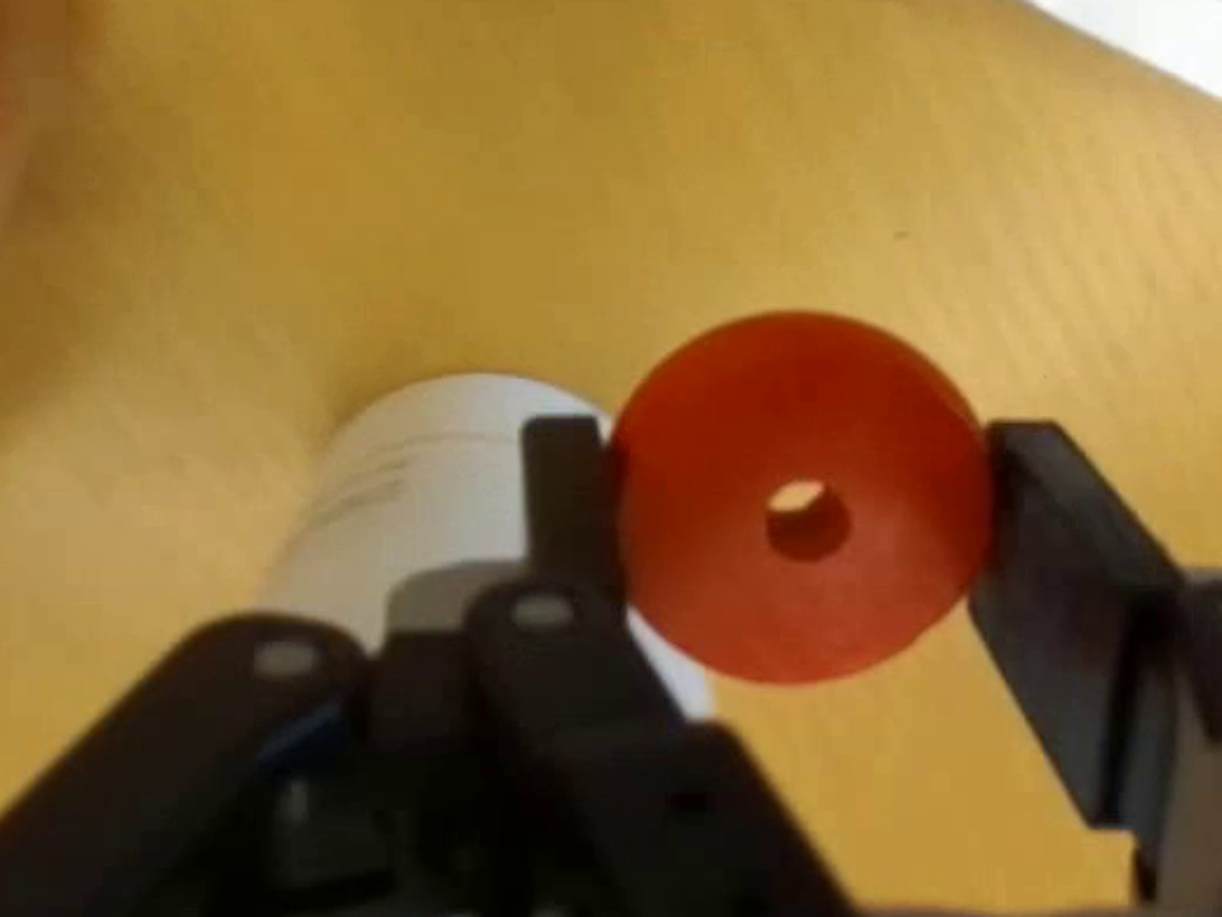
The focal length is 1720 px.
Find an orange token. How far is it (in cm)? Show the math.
Pixel: (797, 433)
Endpoints: (794, 313), (814, 679)
Apparent span = √((814 - 794)² + (679 - 313)²) = 367 px
Real span ≈ 3.5 cm
Distance from the camera = focal length · real span / apparent span = 1720 · 3.5 / 367 = 16.4 cm
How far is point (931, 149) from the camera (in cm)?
25.1
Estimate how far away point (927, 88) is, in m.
0.25
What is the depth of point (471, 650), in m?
0.12
